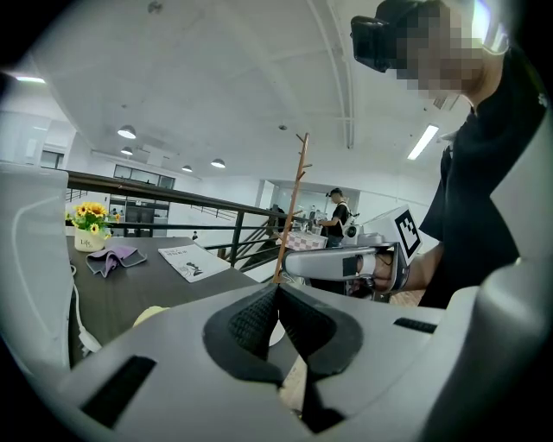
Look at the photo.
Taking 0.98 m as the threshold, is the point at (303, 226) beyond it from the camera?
Yes.
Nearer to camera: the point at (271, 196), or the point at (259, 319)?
point at (259, 319)
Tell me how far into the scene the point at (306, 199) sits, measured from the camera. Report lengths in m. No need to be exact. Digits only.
4.8
